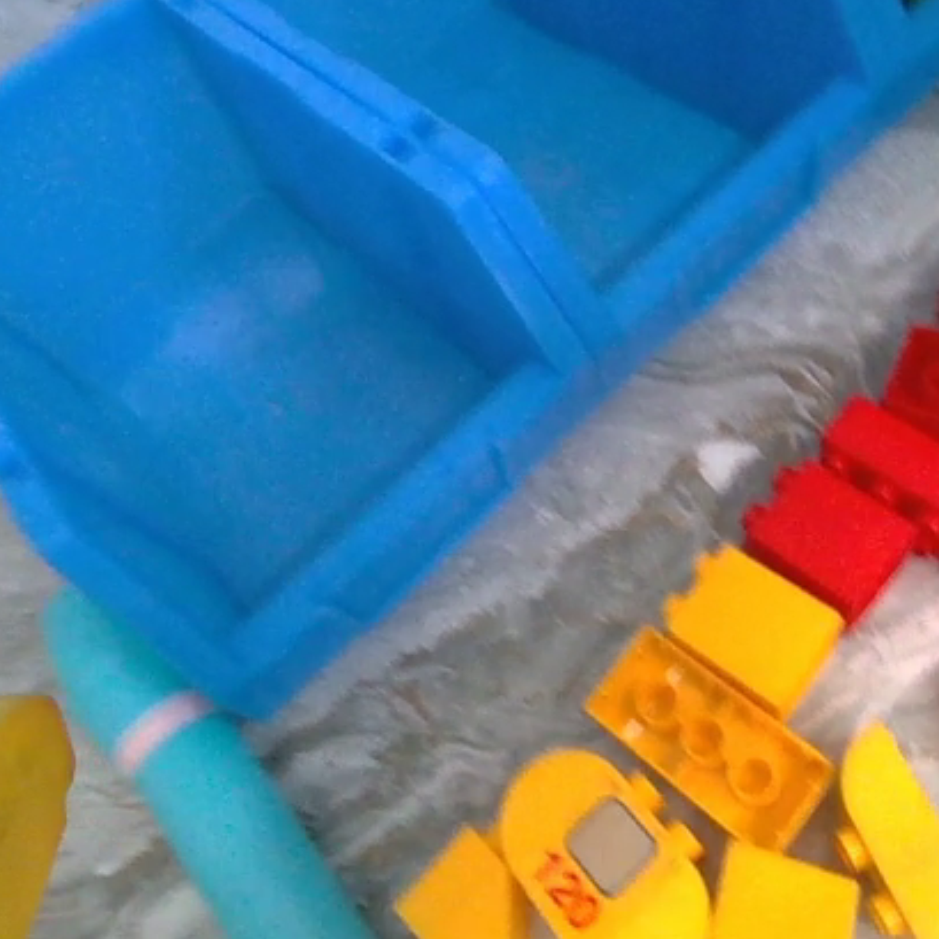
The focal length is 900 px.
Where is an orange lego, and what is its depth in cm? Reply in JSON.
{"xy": [685, 722], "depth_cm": 26.1}
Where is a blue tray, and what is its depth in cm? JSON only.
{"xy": [267, 274], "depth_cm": 40.6}
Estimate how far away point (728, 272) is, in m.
0.319
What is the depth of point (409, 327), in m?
0.373
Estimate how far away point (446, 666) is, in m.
0.303
